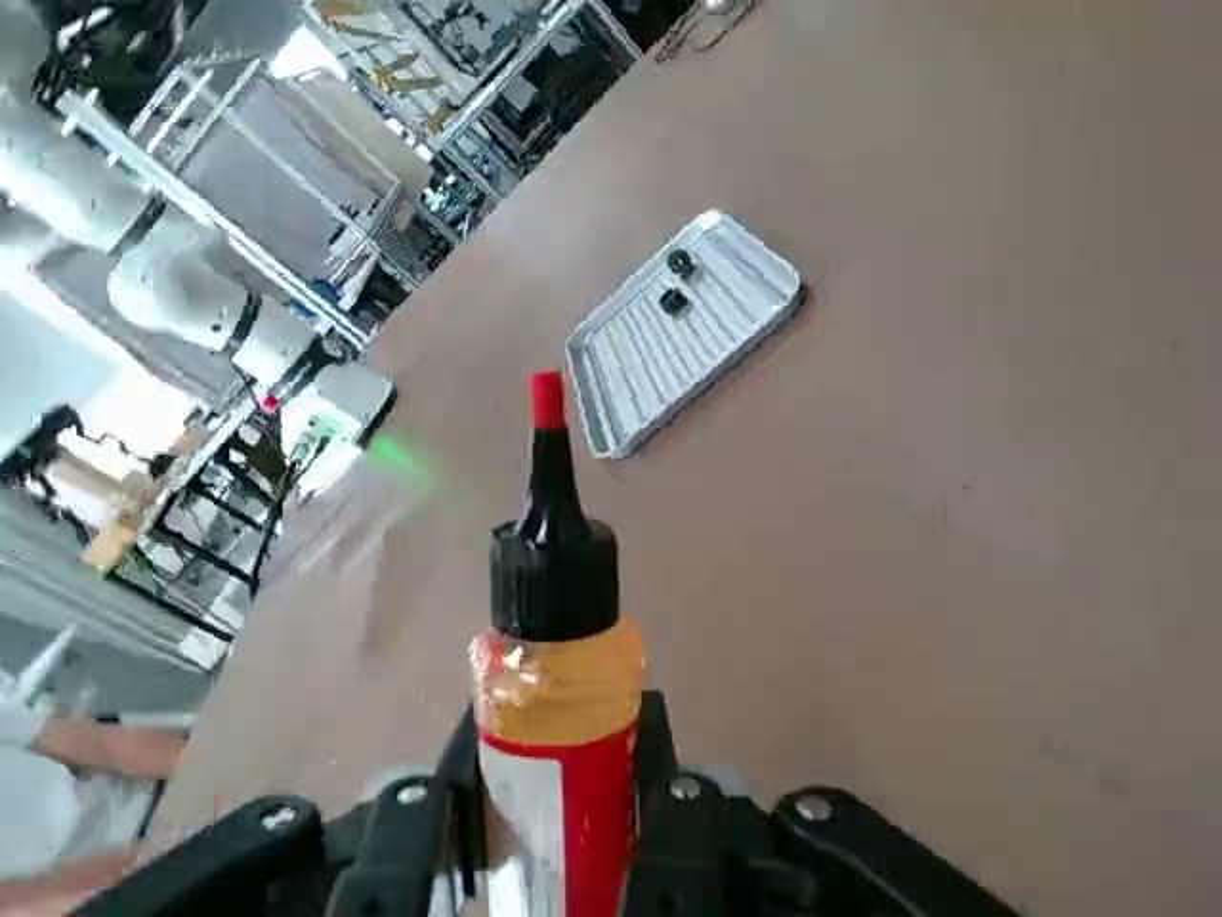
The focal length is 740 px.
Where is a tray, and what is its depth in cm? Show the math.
Pixel: (711, 341)
Opposite edges: (579, 412), (764, 247)
Size in pixels = sqrt((764 - 579)^2 + (412 - 247)^2) = 248 px
True size ≈ 20.0 cm
Distance from the camera = focal length * true size / size in pixels = 740 * 20.0 / 248 = 59.7 cm
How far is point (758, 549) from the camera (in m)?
0.39
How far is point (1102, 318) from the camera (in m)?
0.33
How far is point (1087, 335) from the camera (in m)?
0.33
